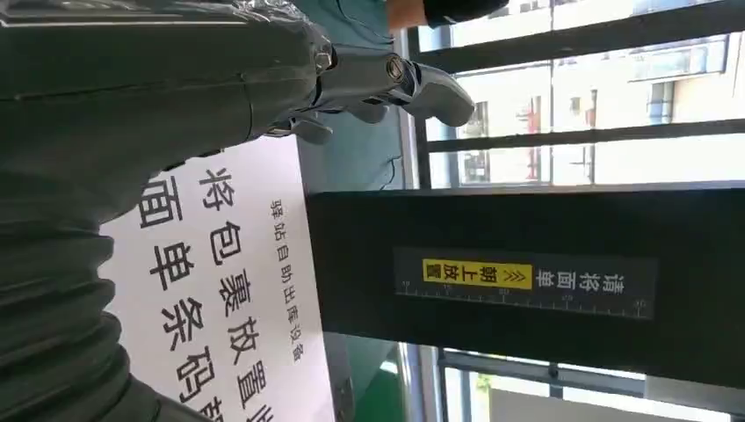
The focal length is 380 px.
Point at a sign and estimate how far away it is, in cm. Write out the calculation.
Position in the image: (578, 283)
Edges: (396, 268), (654, 289)
Span in the image = sqrt((654 - 396)^2 + (289 - 268)^2) = 259 px
Real span: about 17.4 cm
Depth = focal length * real span / span in the image = 380 * 17.4 / 259 = 25.5 cm
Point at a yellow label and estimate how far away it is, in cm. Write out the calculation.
Position in the image: (466, 272)
Edges: (423, 269), (531, 277)
Span in the image = sqrt((531 - 423)^2 + (277 - 269)^2) = 108 px
Real span: about 7.9 cm
Depth = focal length * real span / span in the image = 380 * 7.9 / 108 = 27.8 cm
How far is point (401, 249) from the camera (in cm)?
30.0
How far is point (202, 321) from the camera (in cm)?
22.6
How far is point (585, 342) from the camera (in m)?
0.26
